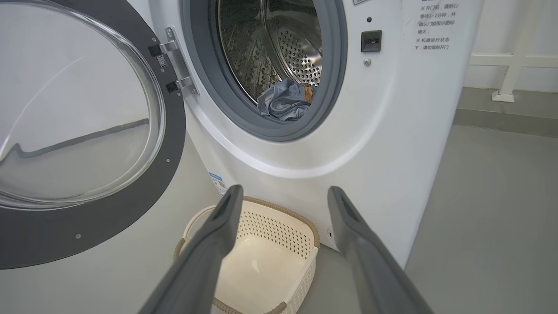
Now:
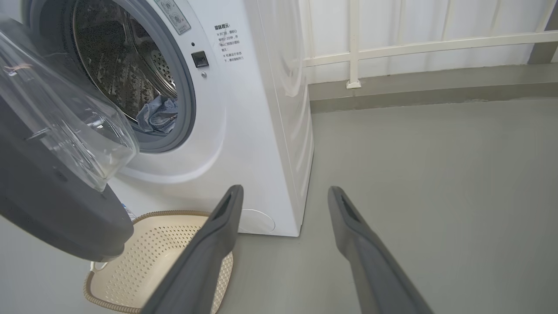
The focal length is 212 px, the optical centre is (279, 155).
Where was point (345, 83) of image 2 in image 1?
[491, 92]
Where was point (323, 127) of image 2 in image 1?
[447, 144]
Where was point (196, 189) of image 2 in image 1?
[300, 188]
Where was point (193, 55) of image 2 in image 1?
[364, 34]
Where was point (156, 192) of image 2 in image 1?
[256, 176]
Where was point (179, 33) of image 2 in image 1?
[356, 3]
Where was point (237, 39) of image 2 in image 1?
[452, 18]
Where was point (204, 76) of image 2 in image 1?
[367, 63]
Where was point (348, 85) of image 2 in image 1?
[494, 96]
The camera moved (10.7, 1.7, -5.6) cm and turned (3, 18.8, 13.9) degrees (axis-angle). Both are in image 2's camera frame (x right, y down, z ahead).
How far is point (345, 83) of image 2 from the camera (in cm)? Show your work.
Same point in image 1: (491, 92)
Lens distortion: too large to triangulate
Estimated depth: about 104.1 cm
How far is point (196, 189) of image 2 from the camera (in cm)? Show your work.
Same point in image 1: (300, 188)
Lens distortion: small
Corrected for the turn = (300, 188) rotated by (-3, -18.8, -13.9) degrees = (239, 202)
Parallax in x = 239 - 196 = 43 px
Pixels from centre = 239 - 279 = -40 px
Depth = (focal length * move right - pixels from centre * move ahead) / parallax = (212 * 10.7 - (-40) * (-5.6)) / 43 = (2268.4 - 224) / 43 = 2044.4 / 43 = 47.5 cm
